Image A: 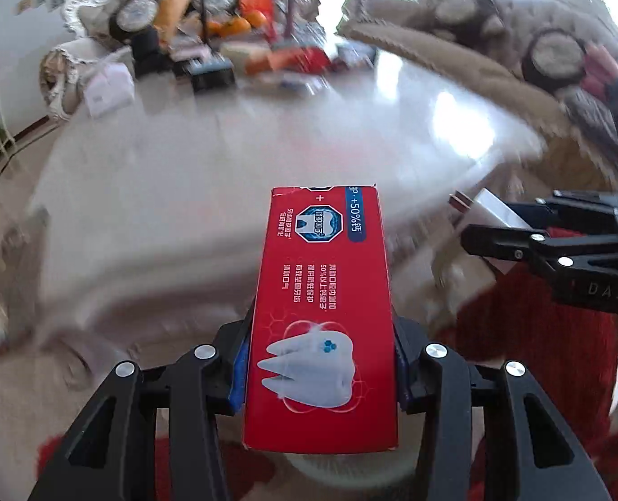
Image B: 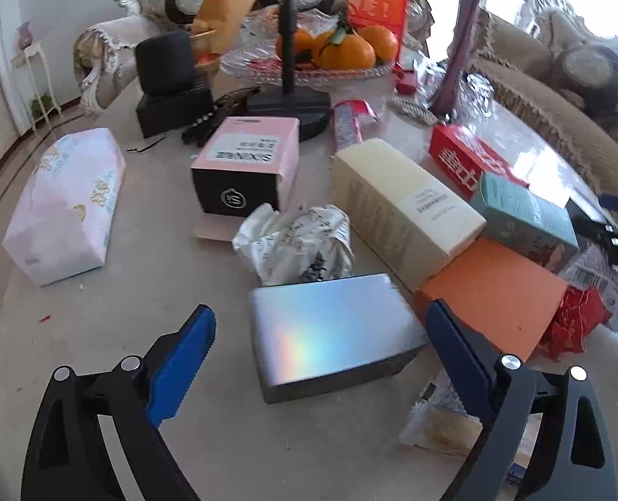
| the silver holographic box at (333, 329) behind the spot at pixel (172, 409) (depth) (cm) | 3.7 |
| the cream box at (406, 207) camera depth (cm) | 13.8 |
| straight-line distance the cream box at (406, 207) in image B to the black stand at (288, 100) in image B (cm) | 21.6 |
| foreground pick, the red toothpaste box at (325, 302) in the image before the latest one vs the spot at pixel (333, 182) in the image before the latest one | red toothpaste box at (325, 302) in the image before the latest one |
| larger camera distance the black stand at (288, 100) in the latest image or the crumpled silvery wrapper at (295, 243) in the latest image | black stand |
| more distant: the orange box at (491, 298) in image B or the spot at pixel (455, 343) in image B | orange box at (491, 298) in image B |
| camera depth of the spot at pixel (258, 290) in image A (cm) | 9.3 |
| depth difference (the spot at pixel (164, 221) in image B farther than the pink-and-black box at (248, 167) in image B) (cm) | 3.3 |
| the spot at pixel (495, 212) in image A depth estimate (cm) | 12.7 |
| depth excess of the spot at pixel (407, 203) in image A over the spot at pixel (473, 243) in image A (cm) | 7.2 |
